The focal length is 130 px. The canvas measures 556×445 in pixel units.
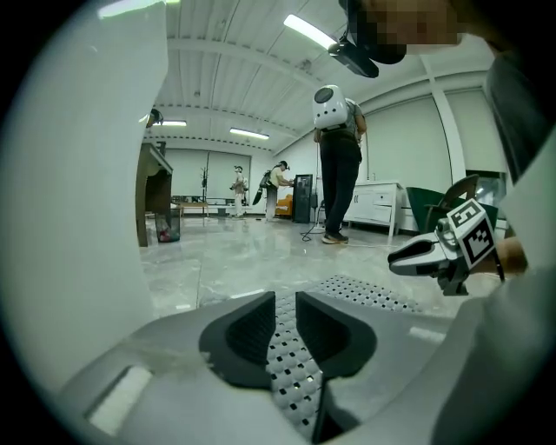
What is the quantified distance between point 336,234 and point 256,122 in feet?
9.307

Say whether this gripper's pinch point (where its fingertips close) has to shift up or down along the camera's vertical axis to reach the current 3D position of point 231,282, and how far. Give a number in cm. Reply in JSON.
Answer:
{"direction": "down", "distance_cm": 15.5}

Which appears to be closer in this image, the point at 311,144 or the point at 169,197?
the point at 169,197

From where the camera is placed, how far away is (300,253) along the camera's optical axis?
788 mm

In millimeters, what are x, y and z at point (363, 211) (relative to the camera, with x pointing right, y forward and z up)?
(1234, 1756, 194)

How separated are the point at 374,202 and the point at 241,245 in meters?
1.791

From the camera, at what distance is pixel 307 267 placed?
0.591 meters

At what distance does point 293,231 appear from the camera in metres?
1.557

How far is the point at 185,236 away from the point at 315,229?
1551 millimetres

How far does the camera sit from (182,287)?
14.04 inches

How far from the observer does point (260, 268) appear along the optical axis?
0.560m

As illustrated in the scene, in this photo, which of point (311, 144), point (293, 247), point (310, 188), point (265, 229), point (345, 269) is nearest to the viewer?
point (345, 269)

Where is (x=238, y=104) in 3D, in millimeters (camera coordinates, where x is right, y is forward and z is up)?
(-739, 1780, 2121)

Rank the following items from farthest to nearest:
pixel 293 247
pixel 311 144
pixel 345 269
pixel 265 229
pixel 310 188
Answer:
pixel 311 144
pixel 310 188
pixel 265 229
pixel 293 247
pixel 345 269

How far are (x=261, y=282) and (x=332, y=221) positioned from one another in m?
0.834

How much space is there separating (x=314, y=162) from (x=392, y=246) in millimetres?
2980

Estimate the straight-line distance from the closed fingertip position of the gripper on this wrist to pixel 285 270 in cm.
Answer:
46.7

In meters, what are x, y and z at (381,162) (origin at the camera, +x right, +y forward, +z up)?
(1.782, 1.846, 1.087)

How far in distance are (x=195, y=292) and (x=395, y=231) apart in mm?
2230

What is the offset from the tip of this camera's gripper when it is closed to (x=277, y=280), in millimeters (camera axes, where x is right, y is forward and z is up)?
(-19, 362, -156)

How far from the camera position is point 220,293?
0.364 metres

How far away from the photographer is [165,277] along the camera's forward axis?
38.8 cm

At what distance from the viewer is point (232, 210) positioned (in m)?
4.381

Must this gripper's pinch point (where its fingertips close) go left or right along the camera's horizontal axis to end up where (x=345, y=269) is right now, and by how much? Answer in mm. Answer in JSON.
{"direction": "right", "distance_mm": 292}

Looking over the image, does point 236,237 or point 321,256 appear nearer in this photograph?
point 321,256

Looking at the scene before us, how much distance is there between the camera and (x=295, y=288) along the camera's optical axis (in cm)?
41.9

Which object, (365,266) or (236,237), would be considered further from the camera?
(236,237)
